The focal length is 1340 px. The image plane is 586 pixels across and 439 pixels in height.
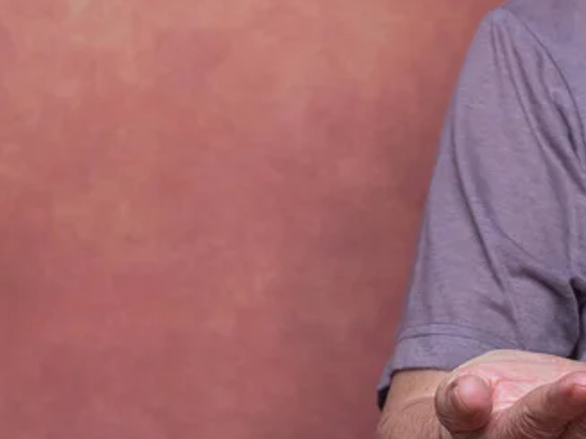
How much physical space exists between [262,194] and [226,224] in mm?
57

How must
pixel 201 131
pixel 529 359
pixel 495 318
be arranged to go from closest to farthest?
pixel 529 359 < pixel 495 318 < pixel 201 131

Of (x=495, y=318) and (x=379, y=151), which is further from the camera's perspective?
(x=379, y=151)

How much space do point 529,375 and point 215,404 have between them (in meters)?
0.84

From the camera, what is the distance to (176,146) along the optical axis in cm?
163

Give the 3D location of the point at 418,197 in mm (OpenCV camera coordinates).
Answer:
(155, -27, 1661)

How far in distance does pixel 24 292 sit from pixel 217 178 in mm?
272

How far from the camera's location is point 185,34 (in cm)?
163

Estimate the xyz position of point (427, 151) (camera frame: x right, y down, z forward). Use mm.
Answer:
(166, -84, 1662)

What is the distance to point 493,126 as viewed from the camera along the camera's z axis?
1.23 metres

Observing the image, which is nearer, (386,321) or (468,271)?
(468,271)

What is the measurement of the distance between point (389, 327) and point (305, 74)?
1.07ft

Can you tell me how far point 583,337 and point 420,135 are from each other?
1.67ft

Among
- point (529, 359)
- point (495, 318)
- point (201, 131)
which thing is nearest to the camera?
point (529, 359)

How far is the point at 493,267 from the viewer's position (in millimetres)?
1161

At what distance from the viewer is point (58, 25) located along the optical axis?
1.62 meters

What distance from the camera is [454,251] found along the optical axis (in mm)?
1175

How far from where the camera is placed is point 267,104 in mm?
1641

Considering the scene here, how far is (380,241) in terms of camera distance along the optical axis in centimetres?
166

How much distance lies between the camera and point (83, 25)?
1.62m

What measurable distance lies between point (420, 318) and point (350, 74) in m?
0.57

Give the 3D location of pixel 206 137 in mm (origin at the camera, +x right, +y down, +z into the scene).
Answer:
(-104, -99, 1633)
